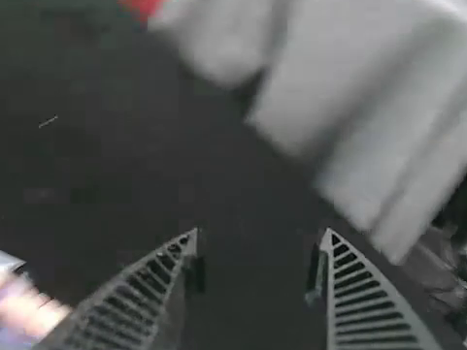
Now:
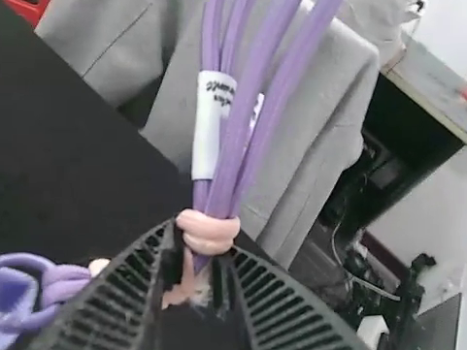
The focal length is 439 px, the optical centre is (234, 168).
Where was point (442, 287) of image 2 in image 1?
out of view
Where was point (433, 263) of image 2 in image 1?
out of view
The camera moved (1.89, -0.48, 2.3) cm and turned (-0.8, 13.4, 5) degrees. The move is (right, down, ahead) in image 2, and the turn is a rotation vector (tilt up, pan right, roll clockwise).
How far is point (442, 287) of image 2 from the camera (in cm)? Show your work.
Same point in image 1: out of view, so can't triangulate
Depth by eye ≈ 140.6 cm
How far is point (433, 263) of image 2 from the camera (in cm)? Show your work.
Same point in image 1: out of view, so can't triangulate
Depth by eye ≈ 160.6 cm
